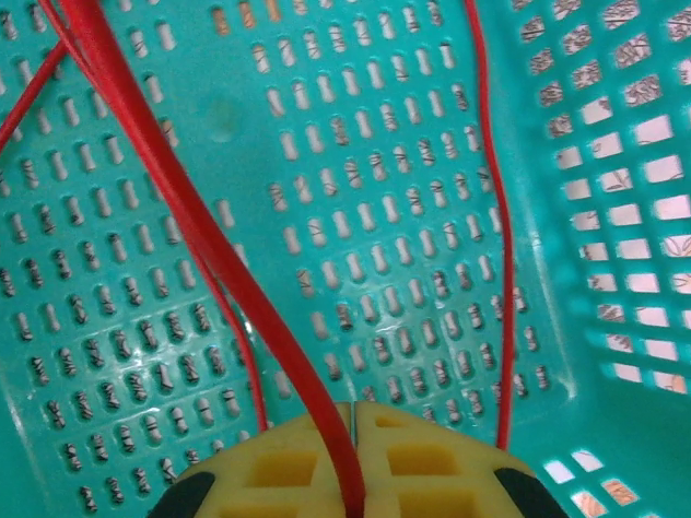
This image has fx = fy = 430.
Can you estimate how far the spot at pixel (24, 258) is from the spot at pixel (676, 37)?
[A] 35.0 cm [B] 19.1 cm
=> [B] 19.1 cm
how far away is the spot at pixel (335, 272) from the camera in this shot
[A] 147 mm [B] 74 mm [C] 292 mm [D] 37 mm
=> [A] 147 mm
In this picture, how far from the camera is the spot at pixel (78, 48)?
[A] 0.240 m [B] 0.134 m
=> [B] 0.134 m
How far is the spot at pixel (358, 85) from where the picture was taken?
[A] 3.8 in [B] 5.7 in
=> [B] 5.7 in
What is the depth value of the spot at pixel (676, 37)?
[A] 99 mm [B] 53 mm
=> [A] 99 mm
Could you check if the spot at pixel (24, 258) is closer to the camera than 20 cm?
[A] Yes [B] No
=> [A] Yes
